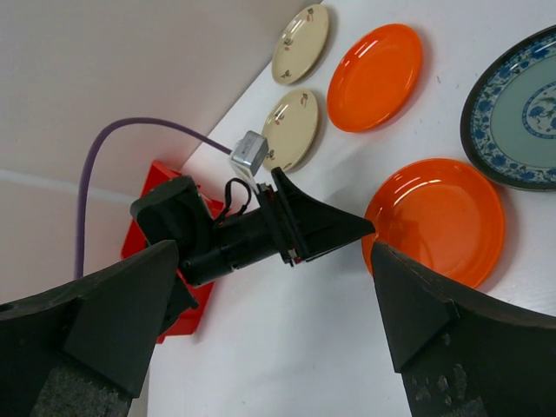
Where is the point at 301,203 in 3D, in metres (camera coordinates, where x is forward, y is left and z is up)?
(0.351, -0.016, 0.002)

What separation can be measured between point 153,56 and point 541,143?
26.26 inches

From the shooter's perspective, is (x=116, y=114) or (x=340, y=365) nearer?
(x=340, y=365)

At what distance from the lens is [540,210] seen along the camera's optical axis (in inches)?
11.12

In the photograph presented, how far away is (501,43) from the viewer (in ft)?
1.121

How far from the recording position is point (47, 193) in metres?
0.926

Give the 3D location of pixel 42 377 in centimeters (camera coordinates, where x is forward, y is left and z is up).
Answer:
(6.9, 5.0, -3.5)

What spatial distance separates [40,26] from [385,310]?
755 mm

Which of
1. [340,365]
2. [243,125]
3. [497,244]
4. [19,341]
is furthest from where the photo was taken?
[243,125]

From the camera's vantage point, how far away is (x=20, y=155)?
2.797 feet

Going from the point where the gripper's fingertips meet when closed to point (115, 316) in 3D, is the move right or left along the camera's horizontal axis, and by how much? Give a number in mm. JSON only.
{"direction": "left", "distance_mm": 43}

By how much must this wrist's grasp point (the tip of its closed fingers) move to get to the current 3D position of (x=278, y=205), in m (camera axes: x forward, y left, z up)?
(0.205, 0.002, 0.020)

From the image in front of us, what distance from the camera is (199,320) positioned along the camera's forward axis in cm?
67.5

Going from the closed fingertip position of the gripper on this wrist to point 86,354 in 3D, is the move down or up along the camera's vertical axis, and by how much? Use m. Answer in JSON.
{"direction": "down", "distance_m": 0.018}

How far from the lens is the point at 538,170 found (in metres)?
0.287

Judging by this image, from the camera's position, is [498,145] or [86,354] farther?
[498,145]

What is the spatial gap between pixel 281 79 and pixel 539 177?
1.573ft

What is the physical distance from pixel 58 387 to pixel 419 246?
0.341m

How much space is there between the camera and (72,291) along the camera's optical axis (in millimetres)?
89

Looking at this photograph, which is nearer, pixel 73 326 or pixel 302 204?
pixel 73 326

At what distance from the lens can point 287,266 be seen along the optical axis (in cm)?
51.3

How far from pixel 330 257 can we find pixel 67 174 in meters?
0.836

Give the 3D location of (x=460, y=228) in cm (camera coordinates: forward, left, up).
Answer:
(32.7, -16.9, -2.2)

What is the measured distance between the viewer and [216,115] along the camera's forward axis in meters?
0.831

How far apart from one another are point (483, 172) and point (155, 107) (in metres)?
0.706

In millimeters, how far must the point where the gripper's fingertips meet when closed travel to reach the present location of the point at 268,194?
216

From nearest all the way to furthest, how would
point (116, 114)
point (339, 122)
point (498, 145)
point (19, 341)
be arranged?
point (19, 341)
point (498, 145)
point (339, 122)
point (116, 114)
